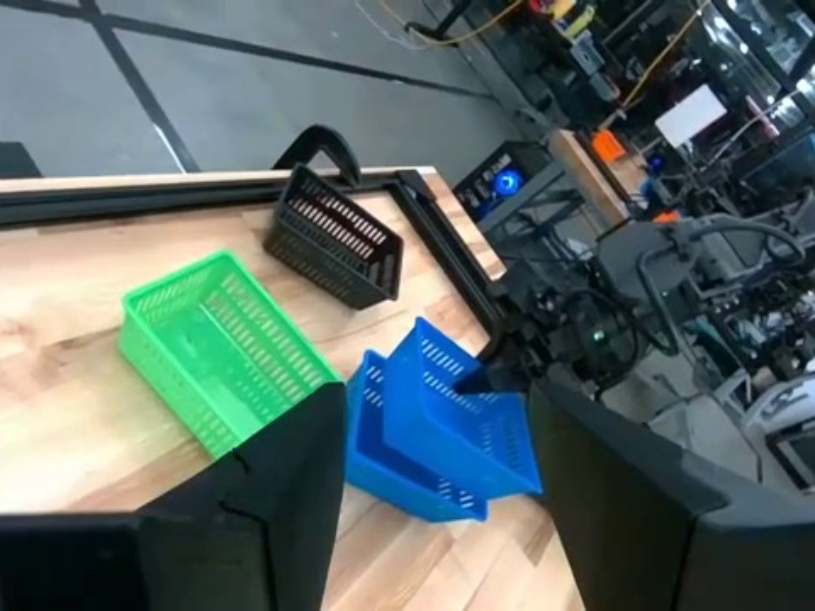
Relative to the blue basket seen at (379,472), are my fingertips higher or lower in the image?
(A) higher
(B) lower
A
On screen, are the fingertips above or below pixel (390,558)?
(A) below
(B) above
B
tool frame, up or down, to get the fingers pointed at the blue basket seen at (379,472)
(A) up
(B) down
B
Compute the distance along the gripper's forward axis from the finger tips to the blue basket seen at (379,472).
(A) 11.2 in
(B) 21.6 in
A
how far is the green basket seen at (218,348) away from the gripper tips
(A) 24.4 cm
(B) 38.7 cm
B
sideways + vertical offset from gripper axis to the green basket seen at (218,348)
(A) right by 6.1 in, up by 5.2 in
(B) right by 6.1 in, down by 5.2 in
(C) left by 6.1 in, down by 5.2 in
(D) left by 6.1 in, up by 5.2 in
C
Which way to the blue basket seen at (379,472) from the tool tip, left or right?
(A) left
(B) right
A
